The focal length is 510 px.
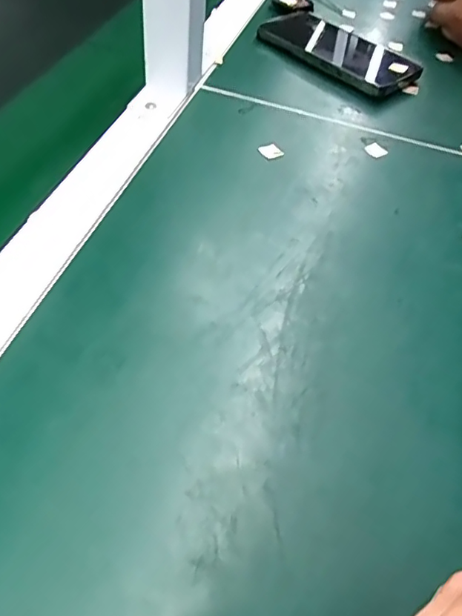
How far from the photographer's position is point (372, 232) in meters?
0.376

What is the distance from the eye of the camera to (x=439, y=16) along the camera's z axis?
0.605 meters

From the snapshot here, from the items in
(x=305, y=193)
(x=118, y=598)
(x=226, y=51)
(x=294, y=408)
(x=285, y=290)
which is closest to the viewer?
(x=118, y=598)

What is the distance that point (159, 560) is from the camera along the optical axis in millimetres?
219

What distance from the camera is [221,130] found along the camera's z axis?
17.37 inches

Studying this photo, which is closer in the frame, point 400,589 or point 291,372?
point 400,589

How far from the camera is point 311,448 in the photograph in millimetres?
261

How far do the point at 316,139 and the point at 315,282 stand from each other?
0.163 m

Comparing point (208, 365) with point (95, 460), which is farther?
point (208, 365)

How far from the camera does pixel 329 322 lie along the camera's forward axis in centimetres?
31.7

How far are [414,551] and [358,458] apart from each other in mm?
49

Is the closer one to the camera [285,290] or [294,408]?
[294,408]

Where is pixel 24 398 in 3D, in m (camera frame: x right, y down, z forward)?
(-0.105, 0.046, 0.258)

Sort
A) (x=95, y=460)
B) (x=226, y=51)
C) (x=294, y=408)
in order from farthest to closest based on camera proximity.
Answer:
1. (x=226, y=51)
2. (x=294, y=408)
3. (x=95, y=460)

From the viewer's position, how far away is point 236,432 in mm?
260

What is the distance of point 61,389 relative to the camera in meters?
0.263

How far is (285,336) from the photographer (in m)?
0.303

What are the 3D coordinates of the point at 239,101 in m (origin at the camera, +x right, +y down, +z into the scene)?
(0.007, -0.186, 0.467)

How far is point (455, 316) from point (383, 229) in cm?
8.6

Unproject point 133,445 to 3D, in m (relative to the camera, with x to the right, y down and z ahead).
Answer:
(-0.047, 0.067, 0.247)

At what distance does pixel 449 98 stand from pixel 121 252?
14.09 inches

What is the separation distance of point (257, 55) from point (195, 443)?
1.409ft

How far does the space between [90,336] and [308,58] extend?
1.255ft
